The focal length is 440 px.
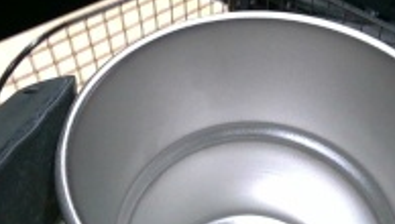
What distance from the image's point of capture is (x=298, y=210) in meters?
0.12

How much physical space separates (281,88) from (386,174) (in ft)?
0.10

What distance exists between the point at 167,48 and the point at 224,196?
51 millimetres

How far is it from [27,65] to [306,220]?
0.43m

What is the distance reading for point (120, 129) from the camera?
0.10 meters

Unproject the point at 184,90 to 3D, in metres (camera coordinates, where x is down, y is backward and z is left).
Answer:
(-0.005, -0.108, 0.003)

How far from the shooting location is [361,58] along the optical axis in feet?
0.30

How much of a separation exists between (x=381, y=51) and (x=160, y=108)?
5.0 centimetres

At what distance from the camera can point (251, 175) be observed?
127 millimetres

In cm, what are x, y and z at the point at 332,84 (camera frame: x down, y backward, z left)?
(-0.6, -10.2, -3.1)

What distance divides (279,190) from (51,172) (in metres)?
0.07

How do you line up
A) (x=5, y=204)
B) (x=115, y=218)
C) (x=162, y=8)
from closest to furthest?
(x=5, y=204), (x=115, y=218), (x=162, y=8)

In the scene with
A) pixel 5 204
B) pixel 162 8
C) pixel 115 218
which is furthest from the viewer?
pixel 162 8

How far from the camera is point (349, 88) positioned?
0.10 meters

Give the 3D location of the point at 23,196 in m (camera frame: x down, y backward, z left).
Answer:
(0.013, -0.071, 0.027)

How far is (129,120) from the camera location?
97 mm

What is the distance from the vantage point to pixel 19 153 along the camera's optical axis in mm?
69

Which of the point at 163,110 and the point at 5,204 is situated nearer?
the point at 5,204

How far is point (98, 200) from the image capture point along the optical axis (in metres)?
0.09

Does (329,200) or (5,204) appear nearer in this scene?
(5,204)

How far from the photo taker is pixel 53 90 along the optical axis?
0.274 ft

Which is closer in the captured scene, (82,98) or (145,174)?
(82,98)
